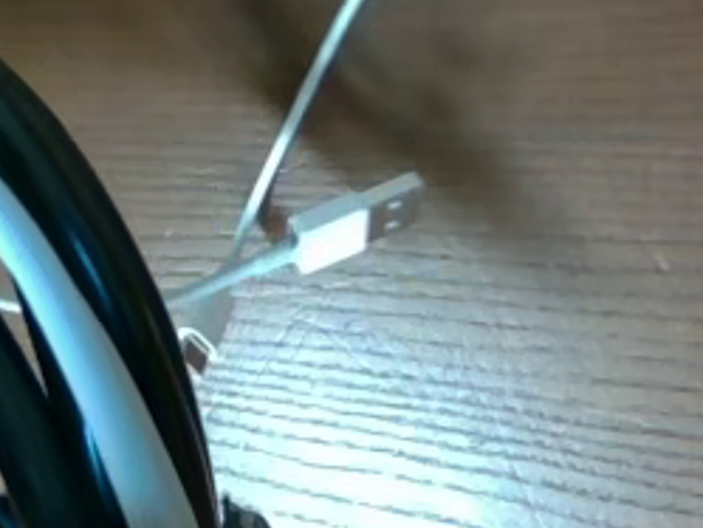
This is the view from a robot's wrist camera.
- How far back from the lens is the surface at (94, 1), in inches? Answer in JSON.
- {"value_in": 9.1}
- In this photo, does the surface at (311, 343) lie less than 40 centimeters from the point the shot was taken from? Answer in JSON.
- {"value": true}
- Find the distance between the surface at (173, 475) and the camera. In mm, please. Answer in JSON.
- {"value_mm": 78}
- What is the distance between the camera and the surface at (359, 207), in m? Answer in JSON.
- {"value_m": 0.228}
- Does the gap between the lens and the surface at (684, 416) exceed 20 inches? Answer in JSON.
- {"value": false}
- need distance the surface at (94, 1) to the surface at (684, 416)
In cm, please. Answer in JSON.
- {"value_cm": 17.3}
